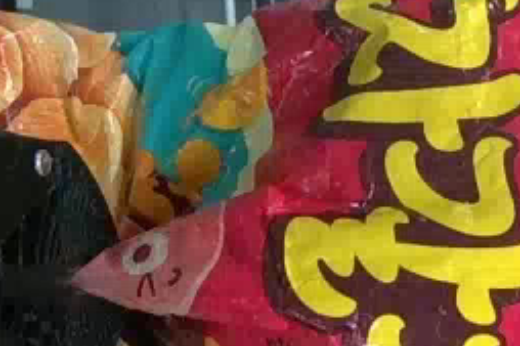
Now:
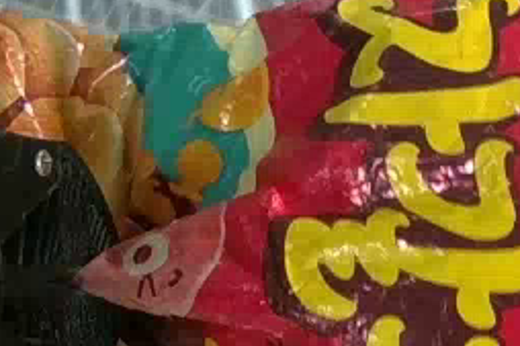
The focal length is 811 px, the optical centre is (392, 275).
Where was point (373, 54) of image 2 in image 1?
moved
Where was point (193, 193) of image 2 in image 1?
moved
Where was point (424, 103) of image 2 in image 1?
moved
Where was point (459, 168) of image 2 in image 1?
moved
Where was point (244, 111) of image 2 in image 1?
moved
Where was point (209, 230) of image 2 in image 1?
moved
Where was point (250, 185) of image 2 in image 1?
moved
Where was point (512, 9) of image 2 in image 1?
moved
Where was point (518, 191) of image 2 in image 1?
moved
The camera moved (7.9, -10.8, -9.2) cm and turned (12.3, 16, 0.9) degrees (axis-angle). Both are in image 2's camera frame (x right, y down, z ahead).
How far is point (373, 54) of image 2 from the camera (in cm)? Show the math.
Match in image 1: it moved, so can't triangulate
Depth ~ 16.5 cm
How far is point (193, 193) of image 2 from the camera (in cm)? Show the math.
Match in image 1: it moved, so can't triangulate
Depth ~ 18.1 cm
